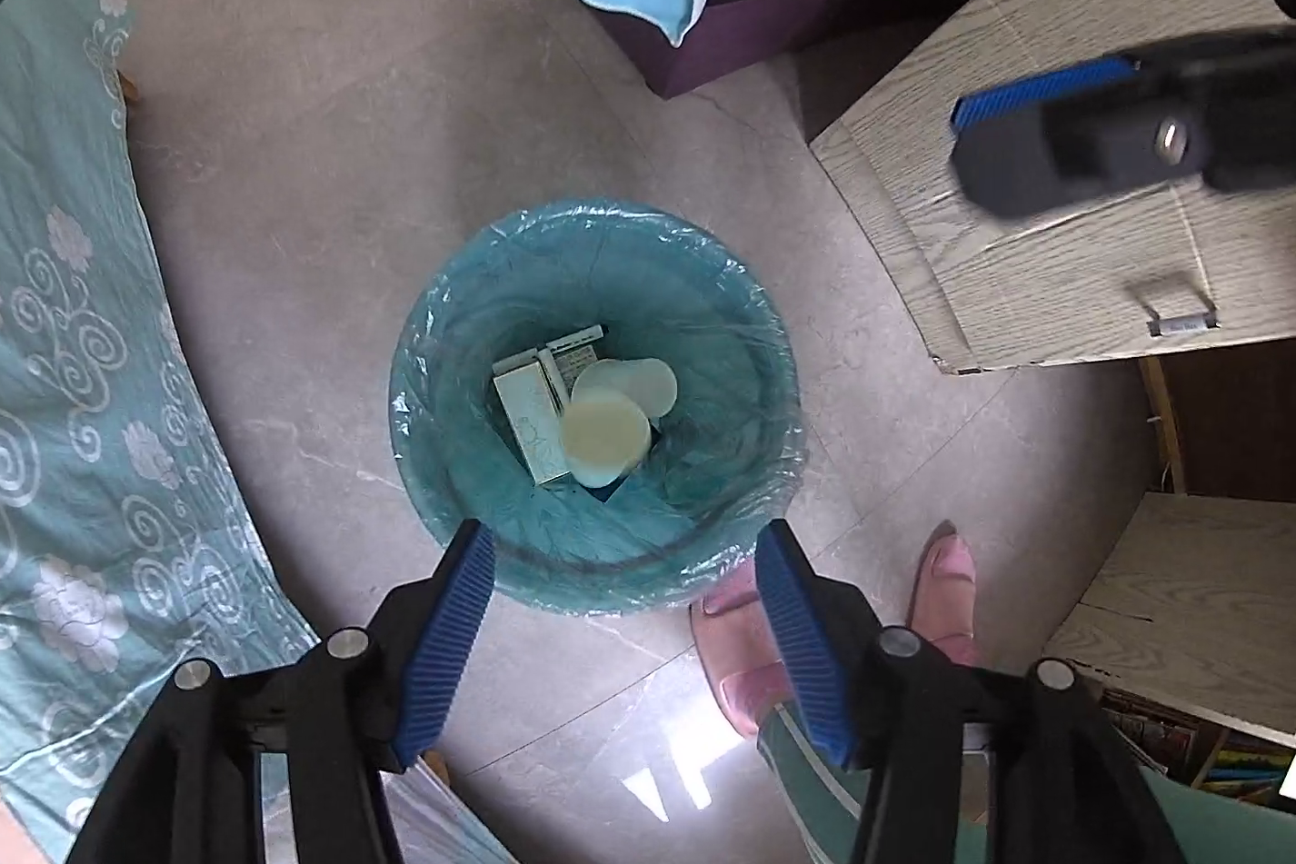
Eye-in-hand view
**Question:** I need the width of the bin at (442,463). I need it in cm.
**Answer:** 24 cm.

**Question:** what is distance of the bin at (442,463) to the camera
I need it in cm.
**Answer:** 33 cm.

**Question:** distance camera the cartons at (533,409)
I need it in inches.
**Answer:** 20 in.

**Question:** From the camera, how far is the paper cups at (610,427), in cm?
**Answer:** 45 cm.

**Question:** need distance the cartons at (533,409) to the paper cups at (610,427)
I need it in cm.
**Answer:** 9 cm.

